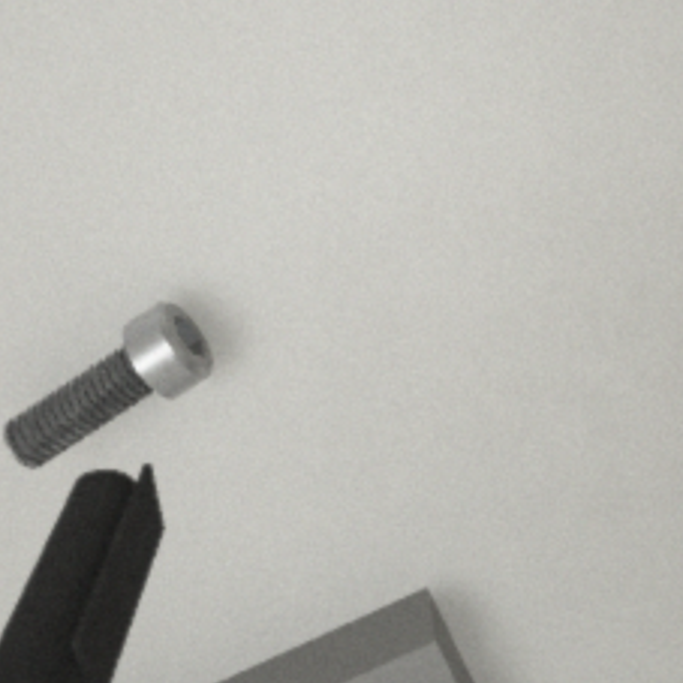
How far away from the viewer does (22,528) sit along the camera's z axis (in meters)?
0.215

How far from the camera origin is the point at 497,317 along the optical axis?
0.199m

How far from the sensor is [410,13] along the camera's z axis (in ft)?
0.579

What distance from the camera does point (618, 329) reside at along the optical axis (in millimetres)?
199

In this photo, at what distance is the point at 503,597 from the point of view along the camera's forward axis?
222 mm

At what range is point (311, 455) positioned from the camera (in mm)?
210

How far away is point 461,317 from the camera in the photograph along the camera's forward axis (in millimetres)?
199

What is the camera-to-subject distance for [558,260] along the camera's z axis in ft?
0.636

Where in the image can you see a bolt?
(112,383)
